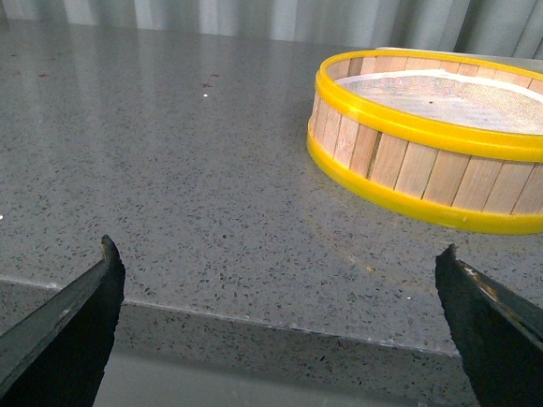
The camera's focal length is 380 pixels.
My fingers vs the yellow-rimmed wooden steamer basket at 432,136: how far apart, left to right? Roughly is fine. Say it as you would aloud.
Ten centimetres to the right.
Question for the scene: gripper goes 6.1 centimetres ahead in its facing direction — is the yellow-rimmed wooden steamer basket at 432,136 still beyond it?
Yes.
